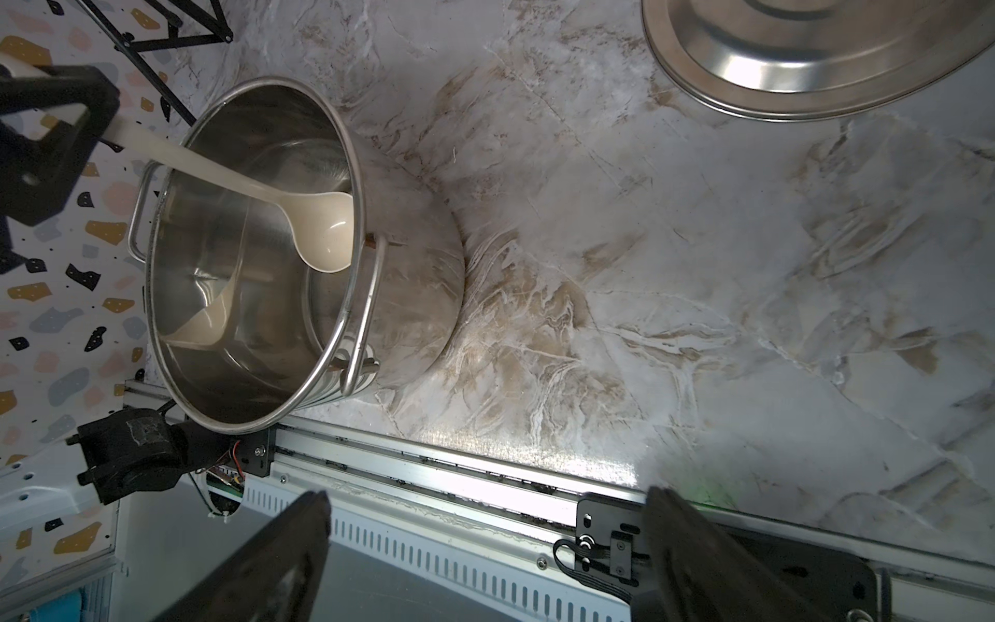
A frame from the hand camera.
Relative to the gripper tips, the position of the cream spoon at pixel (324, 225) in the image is higher.
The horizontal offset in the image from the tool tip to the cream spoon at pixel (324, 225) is 17.2 cm left.
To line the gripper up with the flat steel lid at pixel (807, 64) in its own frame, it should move 23.9 cm right and 12.6 cm up.
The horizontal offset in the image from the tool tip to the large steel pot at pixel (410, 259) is 6.5 cm left.
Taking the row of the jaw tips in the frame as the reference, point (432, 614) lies below it.
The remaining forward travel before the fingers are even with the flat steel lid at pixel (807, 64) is 25.4 cm.
